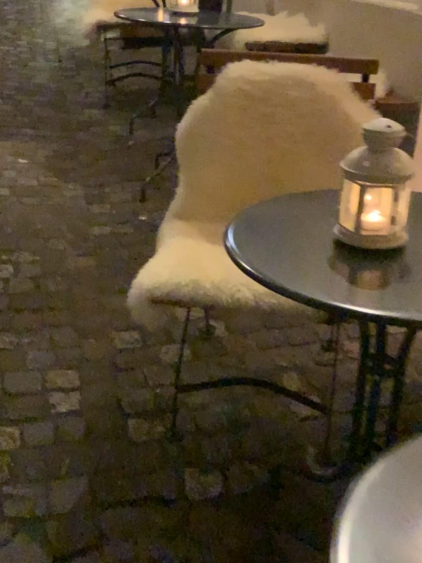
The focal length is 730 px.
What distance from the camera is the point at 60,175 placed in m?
3.30

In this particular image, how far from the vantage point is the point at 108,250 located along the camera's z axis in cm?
272

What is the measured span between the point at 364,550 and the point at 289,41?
2.55 m

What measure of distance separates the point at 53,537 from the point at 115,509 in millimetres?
152

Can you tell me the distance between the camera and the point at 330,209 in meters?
1.35

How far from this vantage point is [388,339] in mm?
1792

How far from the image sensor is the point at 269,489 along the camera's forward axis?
1757 millimetres

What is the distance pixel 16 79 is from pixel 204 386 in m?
3.22

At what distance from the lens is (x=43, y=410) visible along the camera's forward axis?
1950 millimetres

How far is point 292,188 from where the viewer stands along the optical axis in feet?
6.05

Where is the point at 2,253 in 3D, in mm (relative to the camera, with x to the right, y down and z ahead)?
(-757, -101, 2631)

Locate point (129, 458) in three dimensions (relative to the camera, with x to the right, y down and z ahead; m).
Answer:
(-0.20, 0.44, 1.83)

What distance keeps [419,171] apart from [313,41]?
0.73m

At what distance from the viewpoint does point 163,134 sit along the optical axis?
3.82 metres

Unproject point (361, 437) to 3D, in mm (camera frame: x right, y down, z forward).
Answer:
(310, 323, 1523)

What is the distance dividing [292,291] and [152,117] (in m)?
3.16

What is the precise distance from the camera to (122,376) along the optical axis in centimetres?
210

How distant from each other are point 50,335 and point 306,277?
131cm
